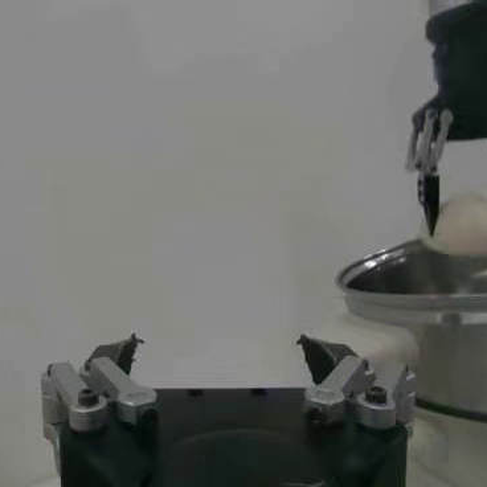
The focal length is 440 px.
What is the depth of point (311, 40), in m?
0.643
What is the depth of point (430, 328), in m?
0.249
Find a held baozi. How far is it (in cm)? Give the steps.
Position in the image: (470, 225)
Edge pixels: (469, 191), (469, 254)
Size in the image = 254 − 191 = 63 px
Actual size ≈ 5.8 cm
Depth = focal length × actual size / size in the image = 440 × 5.8 / 63 = 40.5 cm
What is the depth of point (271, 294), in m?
0.672
